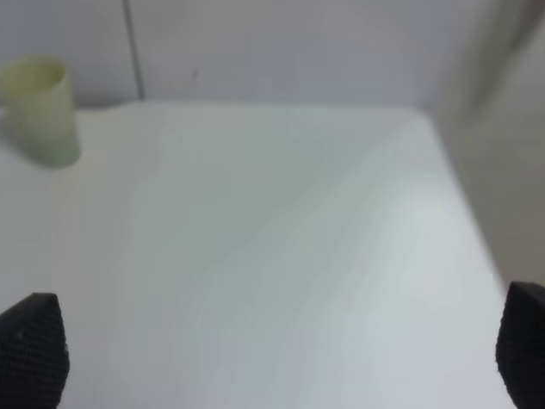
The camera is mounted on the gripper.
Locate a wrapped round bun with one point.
not in frame
